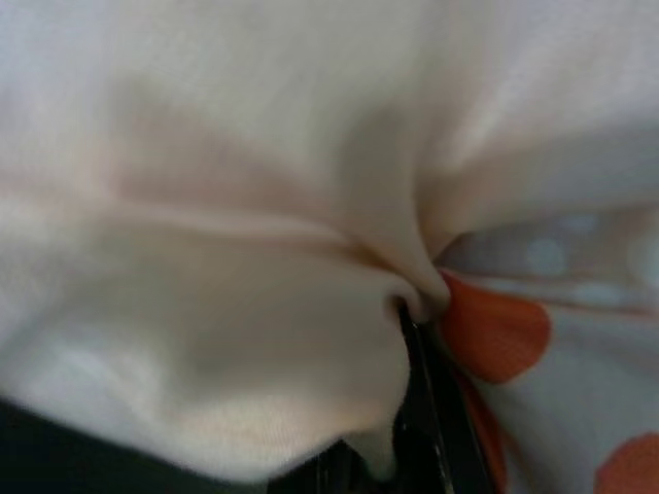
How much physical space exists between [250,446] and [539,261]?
0.190ft

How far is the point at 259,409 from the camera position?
2.46 inches

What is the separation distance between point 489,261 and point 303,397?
4.1 cm

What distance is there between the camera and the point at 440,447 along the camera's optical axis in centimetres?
6.8

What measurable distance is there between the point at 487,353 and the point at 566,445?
0.064 feet

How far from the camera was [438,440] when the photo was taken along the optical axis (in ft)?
0.224

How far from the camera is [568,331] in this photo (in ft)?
0.231

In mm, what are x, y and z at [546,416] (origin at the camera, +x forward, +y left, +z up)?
(71, -36, -29)

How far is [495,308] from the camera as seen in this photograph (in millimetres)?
72

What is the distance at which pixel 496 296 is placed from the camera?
0.073m

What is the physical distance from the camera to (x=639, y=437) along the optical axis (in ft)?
0.198

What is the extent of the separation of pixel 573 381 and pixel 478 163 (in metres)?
0.040

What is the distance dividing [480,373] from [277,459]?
35 mm

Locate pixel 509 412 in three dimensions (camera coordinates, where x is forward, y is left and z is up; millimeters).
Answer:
(69, -29, -28)

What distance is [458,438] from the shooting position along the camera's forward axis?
0.212 feet

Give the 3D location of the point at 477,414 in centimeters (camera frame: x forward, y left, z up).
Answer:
(6.8, -2.3, -2.7)

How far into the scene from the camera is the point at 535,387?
0.071 m

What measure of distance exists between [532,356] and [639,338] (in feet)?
0.053
